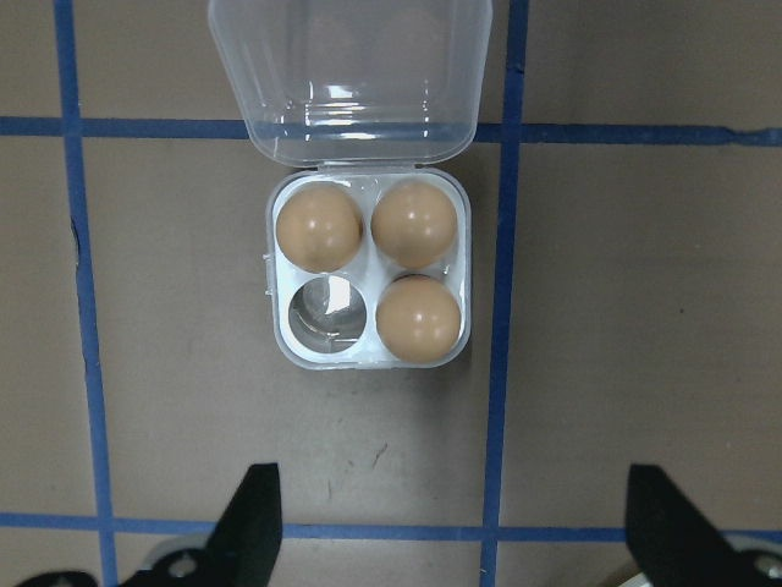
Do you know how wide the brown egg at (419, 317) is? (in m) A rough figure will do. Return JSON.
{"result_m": 0.04}
